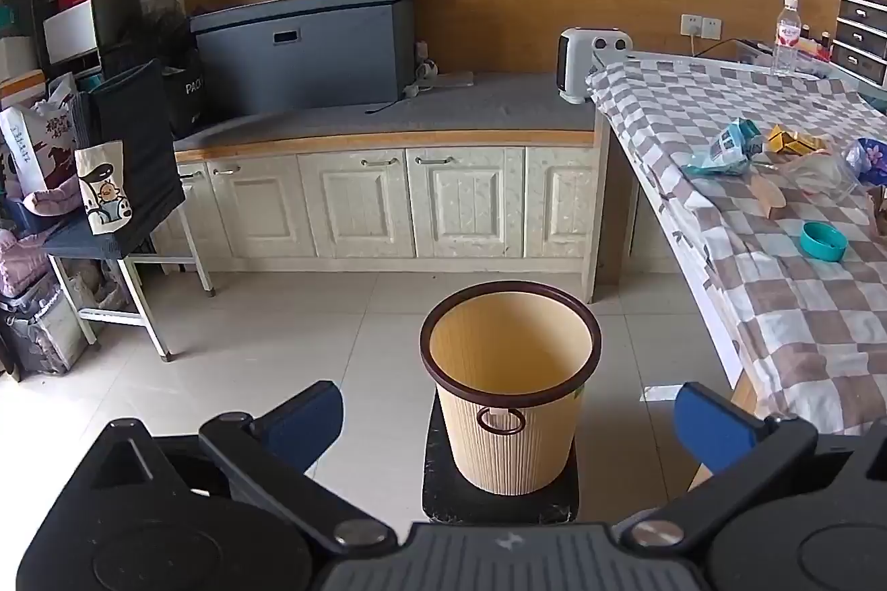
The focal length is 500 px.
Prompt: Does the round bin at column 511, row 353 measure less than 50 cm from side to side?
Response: yes

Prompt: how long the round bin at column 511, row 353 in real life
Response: 32.7 cm

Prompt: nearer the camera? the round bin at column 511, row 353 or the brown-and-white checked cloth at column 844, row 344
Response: the brown-and-white checked cloth

